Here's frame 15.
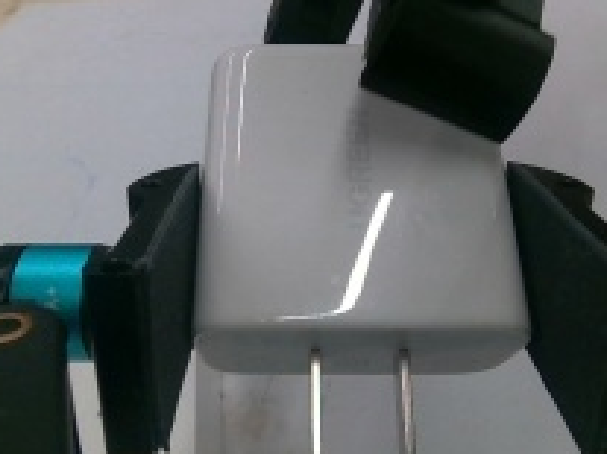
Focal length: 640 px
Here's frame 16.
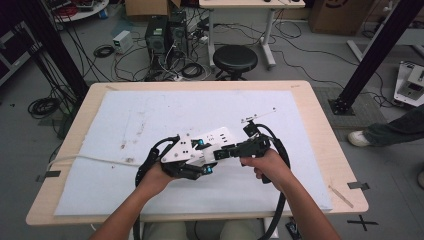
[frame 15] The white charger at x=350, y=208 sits 3.8 inches from the camera.
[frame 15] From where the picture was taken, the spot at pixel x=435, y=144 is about 4.0 inches away.
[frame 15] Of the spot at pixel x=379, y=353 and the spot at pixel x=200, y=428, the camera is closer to the spot at pixel x=379, y=353.
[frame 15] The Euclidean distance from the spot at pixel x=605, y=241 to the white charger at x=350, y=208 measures 1.4 inches.
